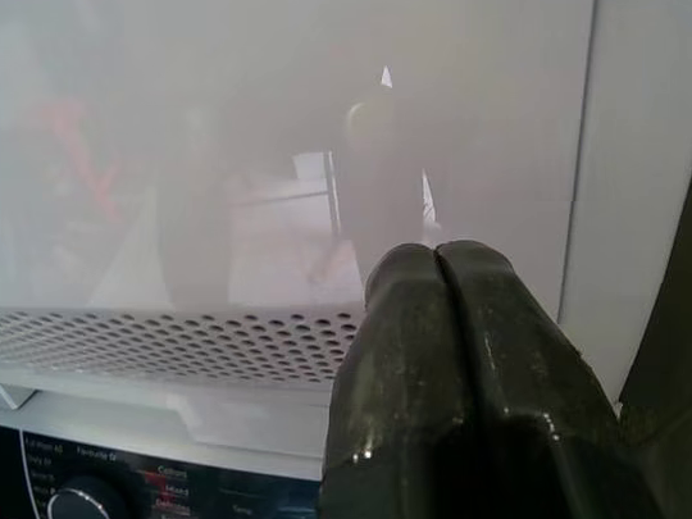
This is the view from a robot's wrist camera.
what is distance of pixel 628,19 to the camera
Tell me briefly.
In camera coordinates, pixel 628,19 has a depth of 9.6 centimeters.
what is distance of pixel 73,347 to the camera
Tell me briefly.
In camera coordinates, pixel 73,347 has a depth of 22.4 centimeters.
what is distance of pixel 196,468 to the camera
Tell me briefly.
In camera coordinates, pixel 196,468 has a depth of 28.1 centimeters.
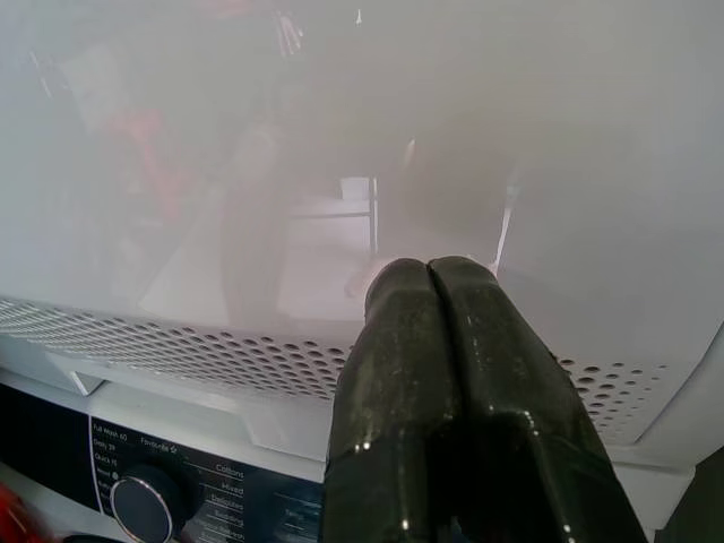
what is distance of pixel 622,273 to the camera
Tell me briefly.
In camera coordinates, pixel 622,273 has a depth of 11.6 centimeters.
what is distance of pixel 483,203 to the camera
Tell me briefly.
In camera coordinates, pixel 483,203 has a depth of 10.9 centimeters.
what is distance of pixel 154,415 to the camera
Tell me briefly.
In camera coordinates, pixel 154,415 has a depth of 28.1 centimeters.
